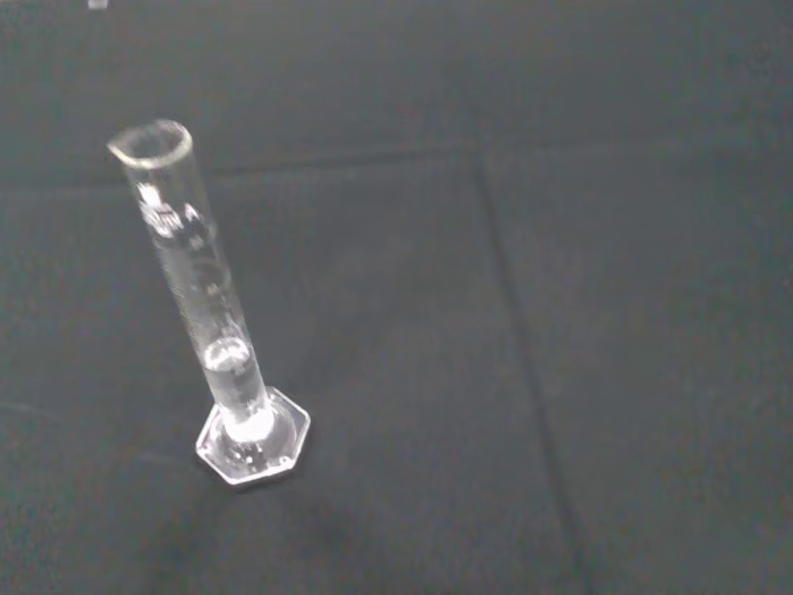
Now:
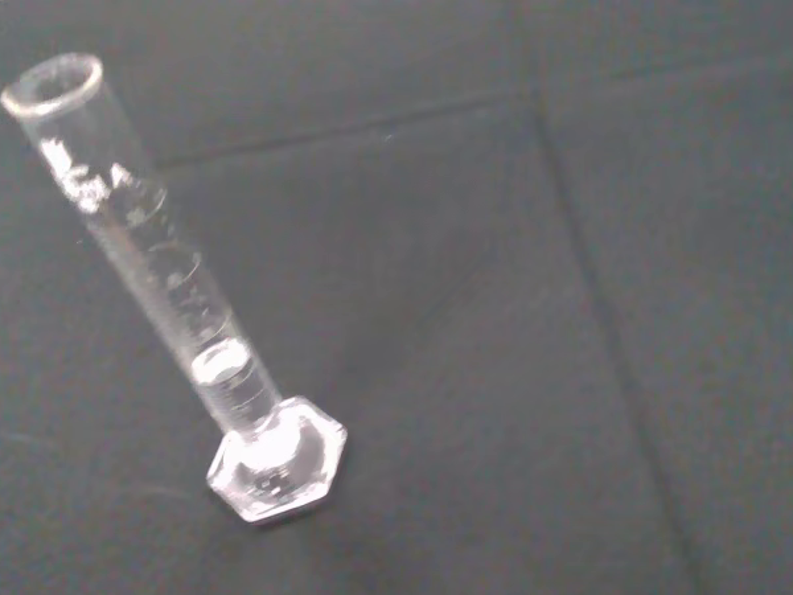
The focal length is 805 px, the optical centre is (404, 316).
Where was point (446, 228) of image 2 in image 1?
[400, 257]
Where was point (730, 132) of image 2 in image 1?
[631, 204]
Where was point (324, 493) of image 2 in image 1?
[291, 466]
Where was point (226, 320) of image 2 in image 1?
[238, 324]
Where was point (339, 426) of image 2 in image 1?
[304, 413]
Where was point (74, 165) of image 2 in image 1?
[161, 204]
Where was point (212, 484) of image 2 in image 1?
[199, 453]
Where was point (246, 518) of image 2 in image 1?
[227, 482]
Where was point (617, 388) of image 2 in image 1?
[528, 400]
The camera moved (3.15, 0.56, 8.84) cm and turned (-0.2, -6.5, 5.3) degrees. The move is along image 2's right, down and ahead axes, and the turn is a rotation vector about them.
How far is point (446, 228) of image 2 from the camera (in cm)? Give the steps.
Match in image 1: (400, 257)
Lens distortion: small
Without the rotation = (400, 257) rotated by (0.2, 6.5, -5.3) degrees = (486, 250)
Shift in x = 486 - 446 = 40 px
Pixels from centre = 486 - 404 = 82 px
Depth = (focal length · move right - pixels from centre · move ahead) / shift = (805 · 3.15 - 82 · 8.84) / 40 = (2535.75 - 724.88) / 40 = 1810.87 / 40 = 45.3 cm
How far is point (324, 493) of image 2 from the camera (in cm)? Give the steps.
Match in image 1: (291, 466)
Lens distortion: small
Without the rotation = (291, 466) rotated by (0.2, 6.5, -5.3) degrees = (397, 467)
Shift in x = 397 - 324 = 73 px
Pixels from centre = 397 - 404 = -7 px
Depth = (focal length · move right - pixels from centre · move ahead) / shift = (805 · 3.15 - (-7) · 8.84) / 73 = (2535.75 - (-61.88)) / 73 = 2597.63 / 73 = 35.6 cm
